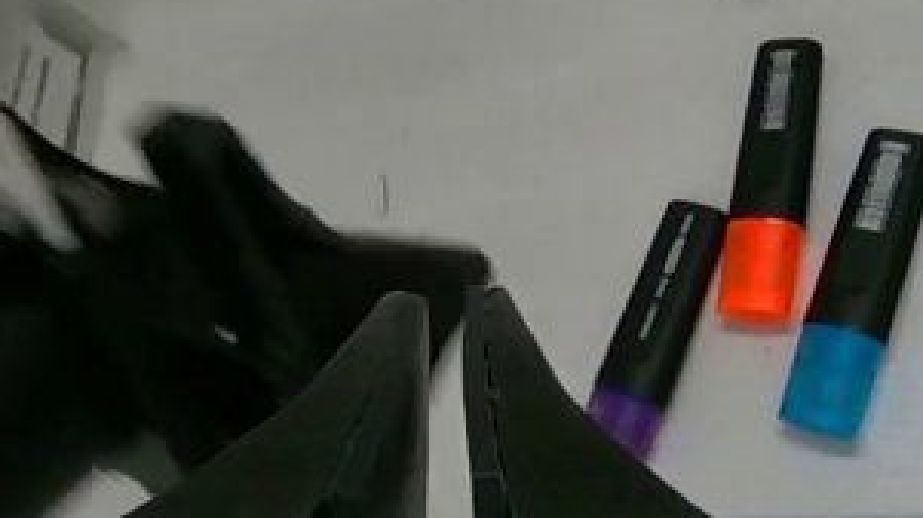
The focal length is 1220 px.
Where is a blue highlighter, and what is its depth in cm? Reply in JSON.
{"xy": [857, 301], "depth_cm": 38.4}
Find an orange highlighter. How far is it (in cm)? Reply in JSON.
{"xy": [780, 118], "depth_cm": 42.5}
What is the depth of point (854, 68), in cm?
43.6
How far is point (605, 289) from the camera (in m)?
0.447
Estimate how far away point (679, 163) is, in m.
0.454
